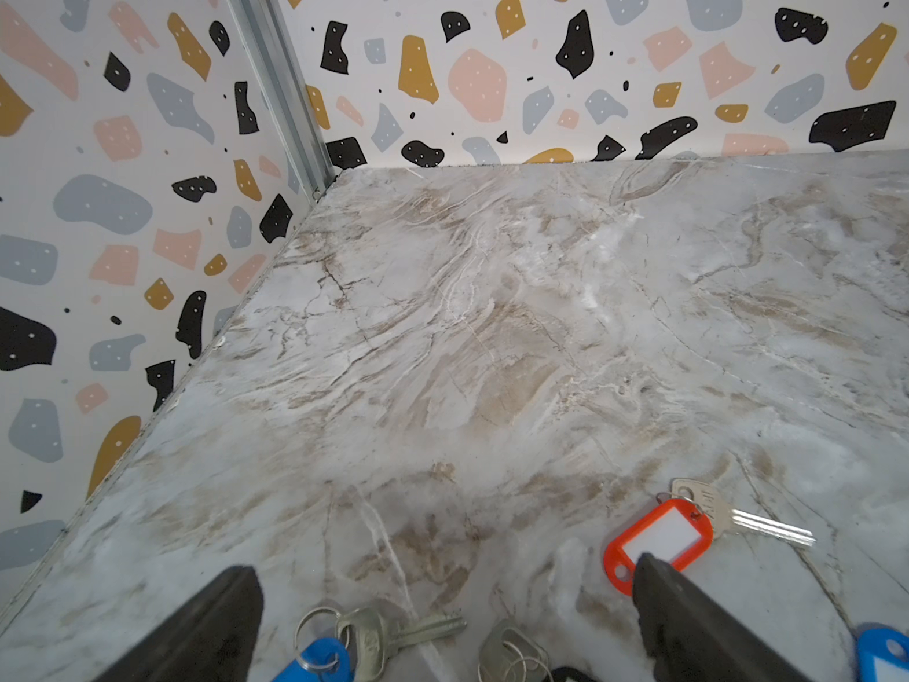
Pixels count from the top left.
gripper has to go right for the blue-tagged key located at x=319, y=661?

no

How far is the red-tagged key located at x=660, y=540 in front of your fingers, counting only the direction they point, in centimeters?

5.2 centimeters

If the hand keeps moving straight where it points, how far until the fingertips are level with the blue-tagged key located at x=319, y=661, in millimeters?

22 millimeters

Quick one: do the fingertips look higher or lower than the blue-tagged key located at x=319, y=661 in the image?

higher

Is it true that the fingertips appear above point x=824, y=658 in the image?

yes

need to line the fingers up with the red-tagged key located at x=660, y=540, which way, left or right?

right

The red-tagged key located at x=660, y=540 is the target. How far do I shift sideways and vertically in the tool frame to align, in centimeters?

right: 8.9 centimeters, down: 4.8 centimeters

